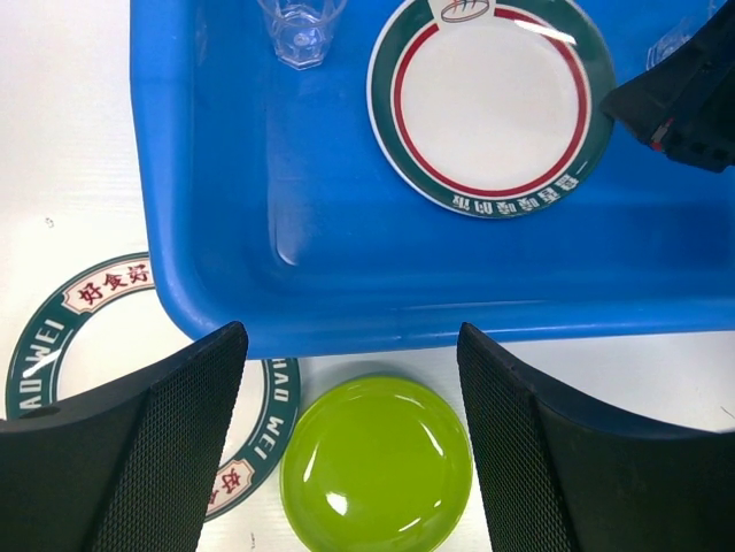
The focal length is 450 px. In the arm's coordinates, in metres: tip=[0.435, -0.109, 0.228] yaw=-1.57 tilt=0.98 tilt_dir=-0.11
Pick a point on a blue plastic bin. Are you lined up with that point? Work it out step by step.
Blue plastic bin: at (287, 230)
Where the gripper would land if lowered straight down: (332, 326)
Error right in the picture: about -0.026 m
Error up in the picture: about 0.071 m
Picture right, in the arm's axes = (cos(yaw), sin(yaw)) = (cos(-1.57), sin(-1.57)) = (0.001, -1.000)
Picture up, in the arm's axes = (-sin(yaw), cos(yaw)) = (1.000, 0.001)
Move = error right * picture right + error up * picture up = -0.026 * (0.001, -1.000) + 0.071 * (1.000, 0.001) = (0.071, 0.026) m
New position = tip + move = (0.435, -0.109) + (0.071, 0.026) = (0.506, -0.083) m
Distance to move = sqrt(0.071^2 + 0.026^2) = 0.076 m
Lined up (within 0.02 m)? 0.076 >= 0.02, so no
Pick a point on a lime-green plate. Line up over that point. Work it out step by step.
Lime-green plate: at (376, 468)
Where the gripper would land if lowered straight down: (332, 326)
Error right in the picture: about 0.046 m
Error up in the picture: about -0.113 m
Picture right, in the arm's axes = (cos(yaw), sin(yaw)) = (cos(-1.57), sin(-1.57)) = (0.001, -1.000)
Picture up, in the arm's axes = (-sin(yaw), cos(yaw)) = (1.000, 0.001)
Move = error right * picture right + error up * picture up = 0.046 * (0.001, -1.000) + (-0.113) * (1.000, 0.001) = (-0.113, -0.046) m
New position = tip + move = (0.435, -0.109) + (-0.113, -0.046) = (0.322, -0.155) m
Distance to move = sqrt((-0.113)^2 + (-0.046)^2) = 0.122 m
Lined up to begin with (within 0.02 m)? 0.122 >= 0.02, so no
